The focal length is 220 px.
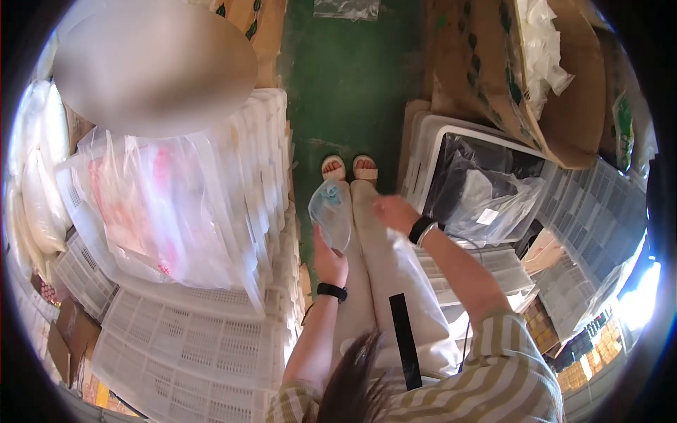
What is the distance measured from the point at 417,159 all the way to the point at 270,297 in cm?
57.8

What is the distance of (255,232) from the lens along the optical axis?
1.293 ft

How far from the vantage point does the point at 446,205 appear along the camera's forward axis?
0.500 meters

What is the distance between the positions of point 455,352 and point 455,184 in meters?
0.390

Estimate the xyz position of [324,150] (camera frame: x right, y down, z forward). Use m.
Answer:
(-0.036, -0.237, 0.862)

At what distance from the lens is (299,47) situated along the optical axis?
0.617 m

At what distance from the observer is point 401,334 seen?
347 mm

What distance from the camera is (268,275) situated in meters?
0.451

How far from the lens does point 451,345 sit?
34.4cm

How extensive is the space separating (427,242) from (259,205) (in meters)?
0.318

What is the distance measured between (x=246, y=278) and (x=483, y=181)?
527 millimetres

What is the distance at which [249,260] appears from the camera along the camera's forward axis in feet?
1.076

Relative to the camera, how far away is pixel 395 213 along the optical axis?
0.416 metres

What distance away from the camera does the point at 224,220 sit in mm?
242

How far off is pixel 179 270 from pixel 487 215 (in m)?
0.673

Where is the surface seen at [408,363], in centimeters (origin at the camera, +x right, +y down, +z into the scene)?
(13.5, 27.9, 30.0)

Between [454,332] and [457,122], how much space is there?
0.579 m

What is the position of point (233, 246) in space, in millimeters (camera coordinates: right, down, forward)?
(-137, 52, 273)
